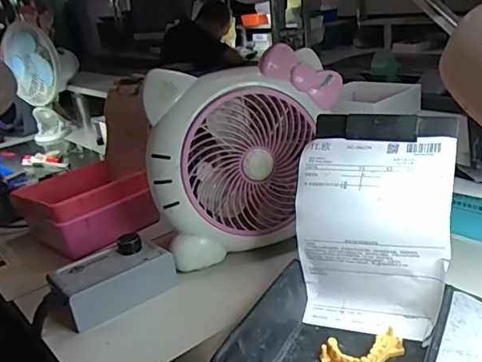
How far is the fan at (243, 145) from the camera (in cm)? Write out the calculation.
Endpoints: (272, 44), (271, 245)
Actual span ≈ 27.0 cm
Apparent span = √((272 − 271)² + (245 − 44)²) = 201 px
Focal length ≈ 490 px
Depth = focal length × actual span ÷ apparent span = 490 × 27.0 ÷ 201 = 65.8 cm
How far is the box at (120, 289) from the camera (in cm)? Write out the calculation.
Endpoints: (65, 303), (171, 253)
Actual span ≈ 14.5 cm
Apparent span = √((171 − 65)² + (303 − 253)²) = 117 px
Depth = focal length × actual span ÷ apparent span = 490 × 14.5 ÷ 117 = 60.7 cm
